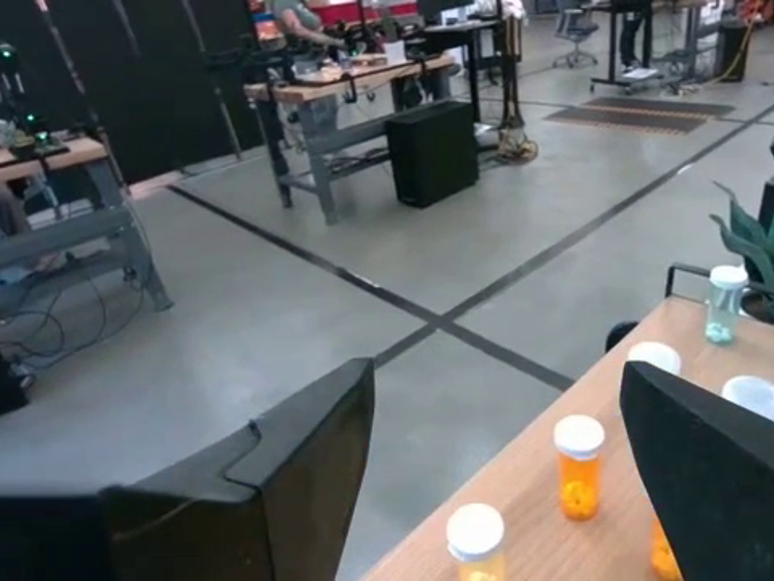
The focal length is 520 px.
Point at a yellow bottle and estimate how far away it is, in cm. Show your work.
Pixel: (578, 430)
Opposite edges: (560, 467), (600, 467)
Span in the image = 600 - 560 = 40 px
Real span ≈ 2.2 cm
Distance from the camera = focal length * real span / span in the image = 520 * 2.2 / 40 = 28.6 cm
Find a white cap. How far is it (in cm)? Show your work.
Pixel: (474, 523)
Opposite edges: (447, 533), (503, 533)
Span in the image = 503 - 447 = 56 px
Real span ≈ 2.6 cm
Distance from the camera = focal length * real span / span in the image = 520 * 2.6 / 56 = 24.1 cm
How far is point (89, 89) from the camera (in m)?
3.90
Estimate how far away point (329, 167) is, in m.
3.73
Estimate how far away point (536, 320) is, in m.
2.27
